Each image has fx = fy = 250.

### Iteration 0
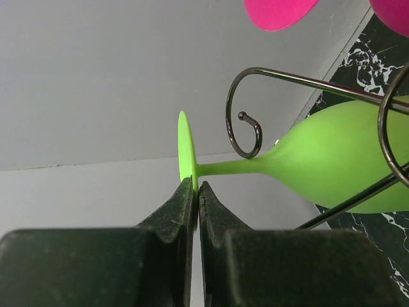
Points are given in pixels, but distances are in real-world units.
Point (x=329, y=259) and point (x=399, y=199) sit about 15.2 cm from each other.
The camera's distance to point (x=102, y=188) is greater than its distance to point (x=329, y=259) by 46.1 cm.
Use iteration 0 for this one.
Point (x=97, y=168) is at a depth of 52.0 cm.

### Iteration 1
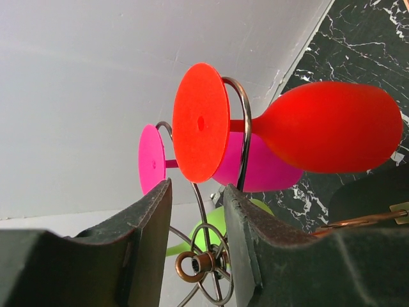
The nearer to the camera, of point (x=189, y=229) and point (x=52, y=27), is point (x=52, y=27).
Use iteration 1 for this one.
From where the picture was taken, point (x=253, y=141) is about 26.1 cm away.

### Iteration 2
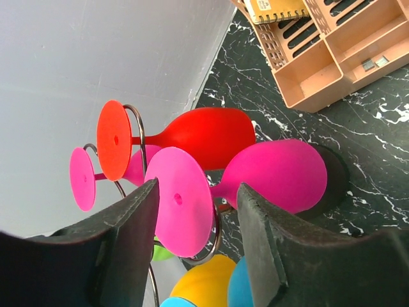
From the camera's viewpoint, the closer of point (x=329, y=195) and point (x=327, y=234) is point (x=327, y=234).
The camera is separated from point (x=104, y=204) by 72.3 cm.
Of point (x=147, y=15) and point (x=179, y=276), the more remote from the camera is point (x=179, y=276).
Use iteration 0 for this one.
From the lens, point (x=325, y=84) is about 11.6 cm away.
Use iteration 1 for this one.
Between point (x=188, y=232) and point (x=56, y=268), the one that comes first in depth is point (x=56, y=268).
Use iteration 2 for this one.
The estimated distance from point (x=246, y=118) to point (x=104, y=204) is 56.8 cm.
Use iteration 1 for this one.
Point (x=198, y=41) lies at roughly 44.6 cm from the camera.
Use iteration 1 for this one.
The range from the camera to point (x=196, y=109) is 16.3 cm.
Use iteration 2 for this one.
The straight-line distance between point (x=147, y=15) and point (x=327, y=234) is 52.3 cm.
